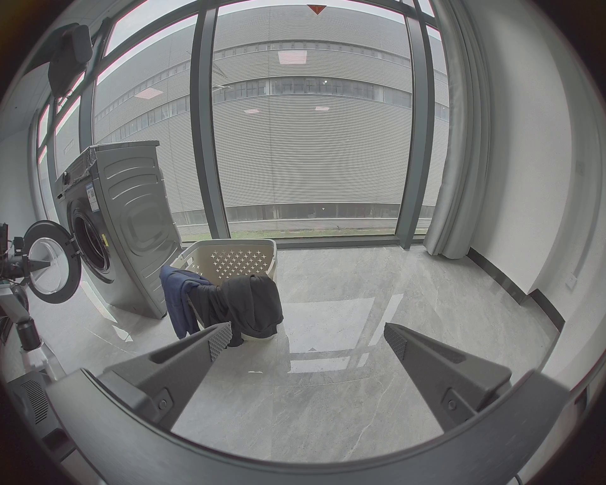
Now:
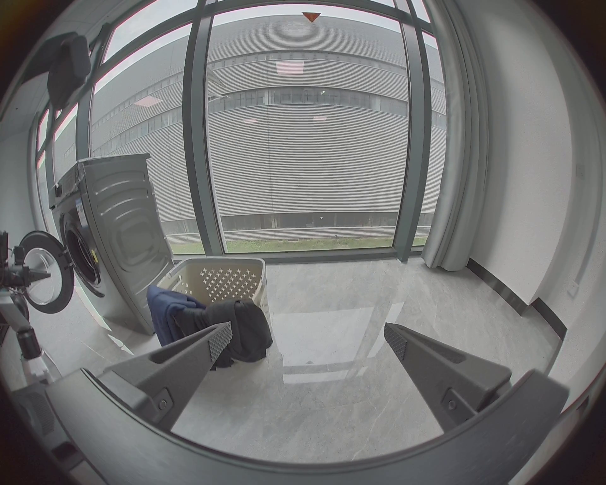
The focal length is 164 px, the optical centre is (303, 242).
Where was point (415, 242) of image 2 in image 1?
[417, 232]
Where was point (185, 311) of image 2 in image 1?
[199, 288]
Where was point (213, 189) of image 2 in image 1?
[219, 179]
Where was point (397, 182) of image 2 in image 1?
[400, 173]
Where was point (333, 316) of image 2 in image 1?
[338, 298]
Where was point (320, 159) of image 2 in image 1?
[325, 148]
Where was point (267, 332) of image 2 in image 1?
[279, 307]
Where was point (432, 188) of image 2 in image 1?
[434, 178]
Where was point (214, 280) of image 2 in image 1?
[224, 261]
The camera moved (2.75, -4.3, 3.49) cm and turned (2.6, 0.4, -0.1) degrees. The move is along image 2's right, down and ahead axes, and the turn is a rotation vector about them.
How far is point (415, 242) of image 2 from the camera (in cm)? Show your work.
Same point in image 1: (417, 232)
Lens distortion: too large to triangulate
Estimated depth ≈ 125.5 cm
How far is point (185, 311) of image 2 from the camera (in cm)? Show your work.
Same point in image 1: (199, 288)
Lens distortion: too large to triangulate
Estimated depth ≈ 39.5 cm
